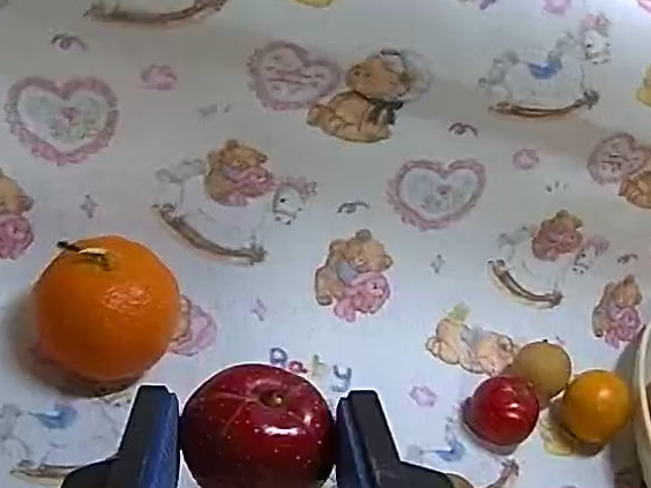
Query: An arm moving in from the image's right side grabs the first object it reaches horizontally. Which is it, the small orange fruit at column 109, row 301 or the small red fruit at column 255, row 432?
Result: the small red fruit
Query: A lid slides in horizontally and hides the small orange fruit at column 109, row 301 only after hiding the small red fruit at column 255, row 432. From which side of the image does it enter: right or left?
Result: right
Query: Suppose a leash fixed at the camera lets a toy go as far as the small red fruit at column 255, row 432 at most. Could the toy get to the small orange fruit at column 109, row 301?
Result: no
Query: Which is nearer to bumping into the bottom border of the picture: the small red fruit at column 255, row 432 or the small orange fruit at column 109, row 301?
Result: the small red fruit
